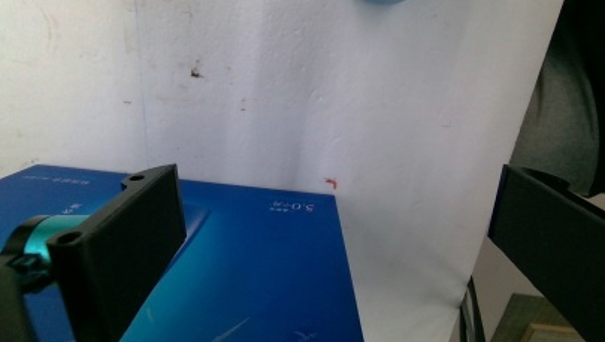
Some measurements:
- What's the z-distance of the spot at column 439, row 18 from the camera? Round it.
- 23 centimetres
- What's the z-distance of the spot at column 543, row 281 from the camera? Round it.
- 8 centimetres
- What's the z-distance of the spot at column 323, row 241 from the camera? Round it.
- 21 centimetres
